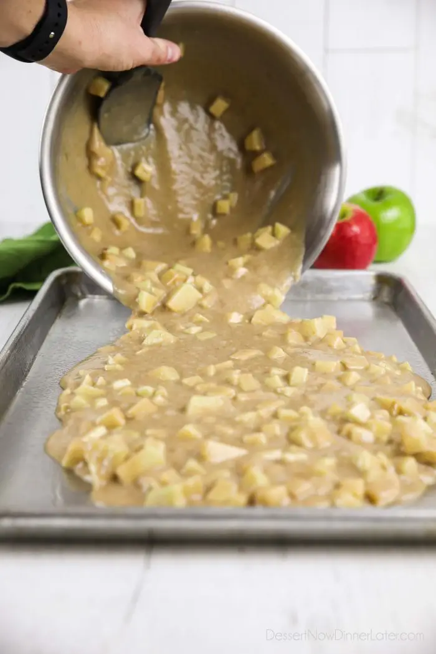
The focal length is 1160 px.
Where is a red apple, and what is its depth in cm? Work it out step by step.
Position in the image: (349, 241)
Endpoints: (337, 267), (365, 211)
Apparent span = sqrt((365 - 337)**2 + (267 - 211)**2) = 63 px
True span ~ 5.7 cm
Distance = focal length * true span / apparent span = 1160 * 5.7 / 63 = 105.0 cm
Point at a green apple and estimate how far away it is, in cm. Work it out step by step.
Position in the image: (388, 219)
Endpoints: (377, 186), (399, 255)
Apparent span = sqrt((399 - 377)**2 + (255 - 186)**2) = 72 px
True span ~ 6.9 cm
Distance = focal length * true span / apparent span = 1160 * 6.9 / 72 = 111.2 cm
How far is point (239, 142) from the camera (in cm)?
96.3
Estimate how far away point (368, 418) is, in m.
0.776
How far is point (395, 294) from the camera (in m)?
0.995
